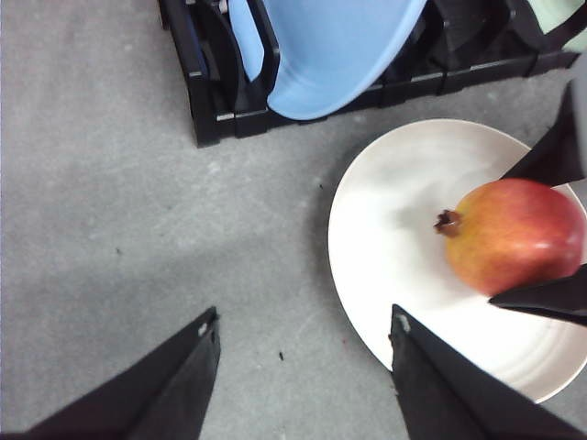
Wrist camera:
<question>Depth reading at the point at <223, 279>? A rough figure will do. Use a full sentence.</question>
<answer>The distance between the lens and the point at <223, 279> is 28 centimetres.</answer>
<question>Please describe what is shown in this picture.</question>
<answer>A red and yellow fruit resembling a pomegranate is held by dark gripper fingers over a white plate on a grey speckled surface, with a black rack holding light-blue dishware nearby.</answer>
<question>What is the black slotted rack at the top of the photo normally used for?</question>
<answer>It is normally used for holding dishes upright while they dry or are stored.</answer>
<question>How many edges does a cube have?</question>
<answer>A cube has twelve edges.</answer>
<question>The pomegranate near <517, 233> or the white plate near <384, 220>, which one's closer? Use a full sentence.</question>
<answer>For the white plate near <384, 220> versus the pomegranate near <517, 233>, closer to the camera is the pomegranate.</answer>
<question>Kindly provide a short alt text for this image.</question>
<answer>A robotic gripper holds a round fruit above a plate beside a black dish rack.</answer>
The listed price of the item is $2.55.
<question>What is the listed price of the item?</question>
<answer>The listed price of the item is $2.55.</answer>
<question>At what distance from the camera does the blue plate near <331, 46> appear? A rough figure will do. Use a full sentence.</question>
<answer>The range from the camera to the blue plate near <331, 46> is 28 centimetres.</answer>
